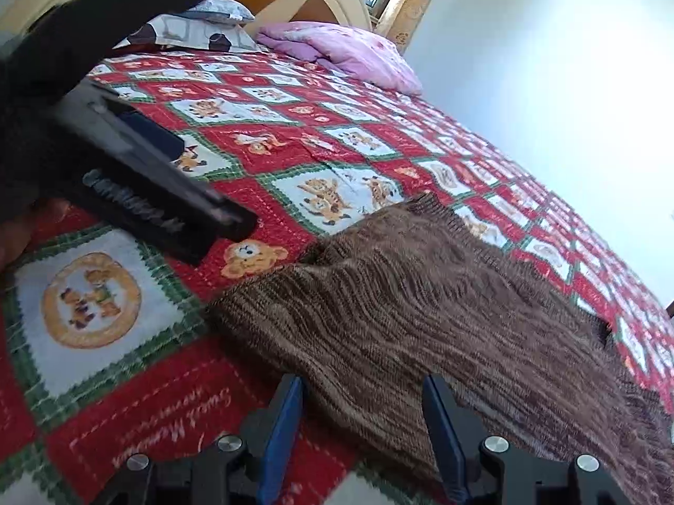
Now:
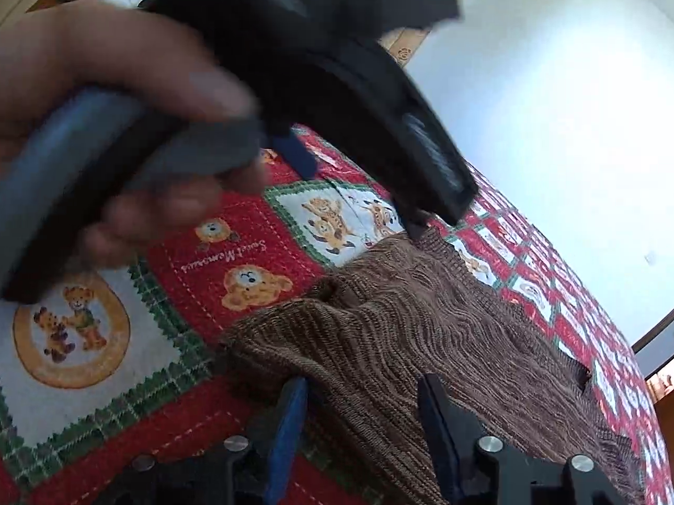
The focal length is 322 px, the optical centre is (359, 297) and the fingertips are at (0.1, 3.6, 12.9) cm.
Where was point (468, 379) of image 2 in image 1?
[465, 328]
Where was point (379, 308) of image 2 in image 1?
[359, 264]
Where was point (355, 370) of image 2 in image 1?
[339, 323]
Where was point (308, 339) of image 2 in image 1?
[293, 297]
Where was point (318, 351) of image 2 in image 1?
[304, 306]
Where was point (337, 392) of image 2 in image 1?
[319, 336]
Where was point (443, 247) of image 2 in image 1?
[441, 211]
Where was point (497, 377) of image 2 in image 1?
[500, 327]
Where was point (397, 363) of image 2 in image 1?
[382, 314]
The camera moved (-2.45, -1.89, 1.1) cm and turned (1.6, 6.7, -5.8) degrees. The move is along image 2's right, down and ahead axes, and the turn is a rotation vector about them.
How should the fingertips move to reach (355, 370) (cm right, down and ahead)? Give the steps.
Same point in image 1: (339, 323)
Lens distortion: small
Without the rotation = (339, 323) rotated by (-1.6, -6.7, 5.8) degrees = (298, 328)
Shift in x = 298 - 355 = -57 px
Pixels from centre = 298 - 359 = -61 px
Depth = (focal length * move right - pixels from centre * move ahead) / shift = (322 * (-2.45) - (-61) * 1.1) / (-57) = (-788.9 - (-67.1)) / (-57) = -721.8 / (-57) = 12.7 cm
Right of the camera = (x - centre x) * depth / focal length = (355 - 359) * 12.7 / 322 = -0.2 cm
Down from the camera = (y - centre y) * depth / focal length = (370 - 297) * 12.7 / 322 = 2.9 cm
Offset = (right, down, depth) - fingertips = (-0.2, 2.9, 12.7) - (0.1, 3.6, 12.9) = (-0.3, -0.7, -0.2) cm
Between the fingers? yes
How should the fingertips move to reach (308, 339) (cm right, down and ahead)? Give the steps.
Same point in image 1: (293, 297)
Lens distortion: small
Without the rotation = (293, 297) rotated by (-1.6, -6.7, 5.8) degrees = (253, 297)
Shift in x = 253 - 308 = -55 px
Pixels from centre = 253 - 359 = -106 px
Depth = (focal length * move right - pixels from centre * move ahead) / shift = (322 * (-2.45) - (-106) * 1.1) / (-55) = (-788.9 - (-116.6)) / (-55) = -672.3 / (-55) = 12.2 cm
Right of the camera = (x - centre x) * depth / focal length = (308 - 359) * 12.2 / 322 = -1.9 cm
Down from the camera = (y - centre y) * depth / focal length = (339 - 297) * 12.2 / 322 = 1.6 cm
Offset = (right, down, depth) - fingertips = (-1.9, 1.6, 12.2) - (0.1, 3.6, 12.9) = (-2.0, -2.0, -0.7) cm
Between the fingers? no
